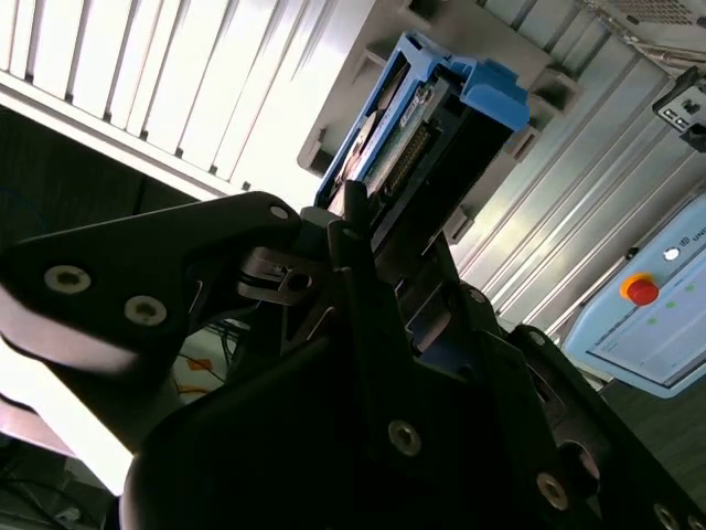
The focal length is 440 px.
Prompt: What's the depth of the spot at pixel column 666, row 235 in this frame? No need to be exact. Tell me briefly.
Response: Depth: 465 mm.

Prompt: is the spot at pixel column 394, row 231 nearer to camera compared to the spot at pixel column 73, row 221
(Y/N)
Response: Y

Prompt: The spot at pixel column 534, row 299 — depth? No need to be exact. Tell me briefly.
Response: Close to 564 mm.

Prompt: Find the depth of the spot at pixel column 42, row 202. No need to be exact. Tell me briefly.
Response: The depth is 1421 mm.

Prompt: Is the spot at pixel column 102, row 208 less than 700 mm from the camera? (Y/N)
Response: N

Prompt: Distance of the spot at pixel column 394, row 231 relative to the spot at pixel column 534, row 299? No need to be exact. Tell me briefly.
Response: Estimated: 484 mm.

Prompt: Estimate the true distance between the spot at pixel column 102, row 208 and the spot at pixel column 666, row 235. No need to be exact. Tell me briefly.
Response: Roughly 1510 mm.

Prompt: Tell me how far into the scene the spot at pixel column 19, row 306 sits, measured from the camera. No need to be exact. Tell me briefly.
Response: Somewhere near 65 mm.

